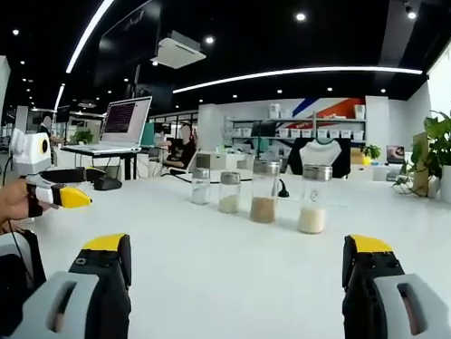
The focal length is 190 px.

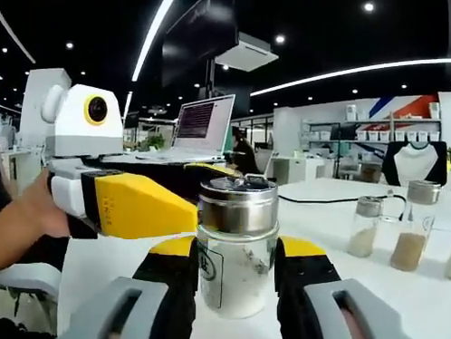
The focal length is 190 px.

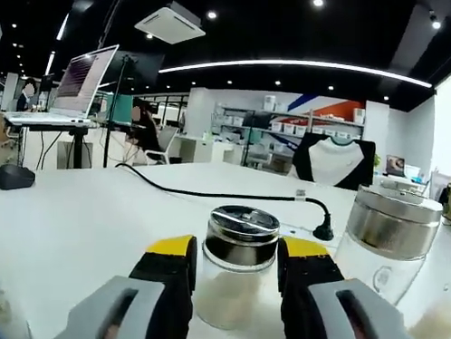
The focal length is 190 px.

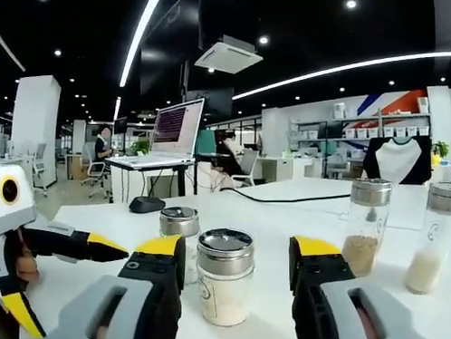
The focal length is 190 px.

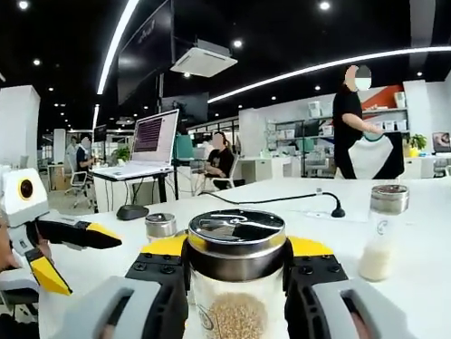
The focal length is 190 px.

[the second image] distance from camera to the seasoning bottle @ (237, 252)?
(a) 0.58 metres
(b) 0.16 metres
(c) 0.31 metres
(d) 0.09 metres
d
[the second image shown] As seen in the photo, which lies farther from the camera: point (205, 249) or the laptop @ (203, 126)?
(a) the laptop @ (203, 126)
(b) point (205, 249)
a
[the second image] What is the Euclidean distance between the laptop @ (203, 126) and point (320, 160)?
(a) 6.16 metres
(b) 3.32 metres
b
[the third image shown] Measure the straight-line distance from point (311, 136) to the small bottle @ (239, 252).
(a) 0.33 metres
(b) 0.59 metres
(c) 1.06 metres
c
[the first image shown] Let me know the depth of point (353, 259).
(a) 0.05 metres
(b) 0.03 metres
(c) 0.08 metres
c
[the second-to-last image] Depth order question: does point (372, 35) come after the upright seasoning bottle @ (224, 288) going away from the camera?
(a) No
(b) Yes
b
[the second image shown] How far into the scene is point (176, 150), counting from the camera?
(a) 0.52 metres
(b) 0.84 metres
b
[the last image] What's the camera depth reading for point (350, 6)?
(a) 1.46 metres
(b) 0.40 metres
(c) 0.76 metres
a
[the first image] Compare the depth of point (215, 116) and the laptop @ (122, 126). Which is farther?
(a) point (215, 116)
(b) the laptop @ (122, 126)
a
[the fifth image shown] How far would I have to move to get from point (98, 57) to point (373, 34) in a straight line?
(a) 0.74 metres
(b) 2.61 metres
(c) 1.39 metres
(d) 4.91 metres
d
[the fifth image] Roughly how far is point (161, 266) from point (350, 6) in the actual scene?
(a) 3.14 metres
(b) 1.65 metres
a
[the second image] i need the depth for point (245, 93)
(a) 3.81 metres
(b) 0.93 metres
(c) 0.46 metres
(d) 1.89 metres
d
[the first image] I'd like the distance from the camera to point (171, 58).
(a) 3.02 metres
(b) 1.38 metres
a
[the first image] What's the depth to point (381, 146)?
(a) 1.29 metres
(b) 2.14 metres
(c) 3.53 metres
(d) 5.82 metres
c
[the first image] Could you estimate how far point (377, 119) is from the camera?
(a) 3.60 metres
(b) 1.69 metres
a
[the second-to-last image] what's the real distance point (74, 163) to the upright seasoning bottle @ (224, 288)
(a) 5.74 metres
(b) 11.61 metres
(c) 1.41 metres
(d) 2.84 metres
a
